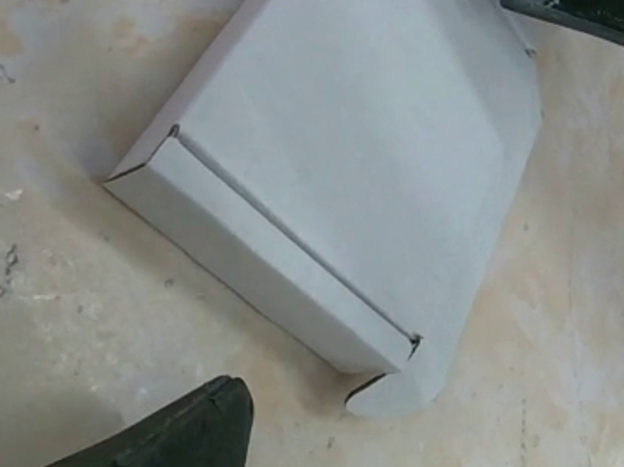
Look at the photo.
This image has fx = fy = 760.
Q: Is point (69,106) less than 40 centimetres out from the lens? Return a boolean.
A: True
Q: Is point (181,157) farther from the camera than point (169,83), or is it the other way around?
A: Point (169,83).
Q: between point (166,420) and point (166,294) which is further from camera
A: Point (166,294).
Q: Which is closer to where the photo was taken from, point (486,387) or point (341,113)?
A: Point (341,113).
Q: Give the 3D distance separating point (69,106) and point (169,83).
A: 2.6 centimetres.
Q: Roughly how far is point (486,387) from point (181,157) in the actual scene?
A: 13.3 centimetres.
